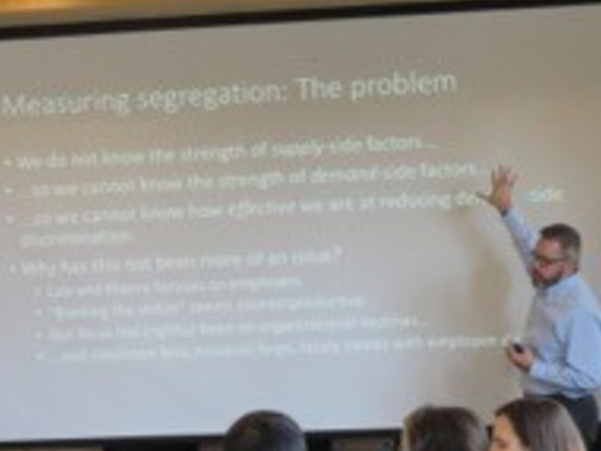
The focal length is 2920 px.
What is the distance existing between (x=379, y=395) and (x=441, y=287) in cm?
54

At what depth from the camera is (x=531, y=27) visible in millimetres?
12231

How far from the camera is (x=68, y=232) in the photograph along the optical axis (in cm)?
1287

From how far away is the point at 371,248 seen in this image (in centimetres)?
1249

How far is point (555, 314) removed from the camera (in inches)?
460

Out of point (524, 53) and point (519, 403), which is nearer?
point (519, 403)

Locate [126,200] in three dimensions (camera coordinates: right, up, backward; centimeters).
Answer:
(-76, 11, -1279)

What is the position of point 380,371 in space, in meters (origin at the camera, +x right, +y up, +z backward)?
(0.34, -0.62, -12.52)

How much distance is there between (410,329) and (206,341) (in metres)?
0.92

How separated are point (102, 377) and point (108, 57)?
1410 millimetres

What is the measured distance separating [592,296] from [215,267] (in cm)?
174

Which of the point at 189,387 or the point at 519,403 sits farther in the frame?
the point at 189,387

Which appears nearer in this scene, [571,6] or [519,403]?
[519,403]

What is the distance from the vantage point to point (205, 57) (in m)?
12.6

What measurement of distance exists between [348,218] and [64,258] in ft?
4.30

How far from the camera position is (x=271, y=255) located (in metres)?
12.7

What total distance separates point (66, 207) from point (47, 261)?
258mm

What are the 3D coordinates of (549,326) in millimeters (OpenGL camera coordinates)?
(1000, -406, -11720)

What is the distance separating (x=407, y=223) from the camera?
12457 mm

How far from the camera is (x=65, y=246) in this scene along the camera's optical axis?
1288cm

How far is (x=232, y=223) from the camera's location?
12.7 m
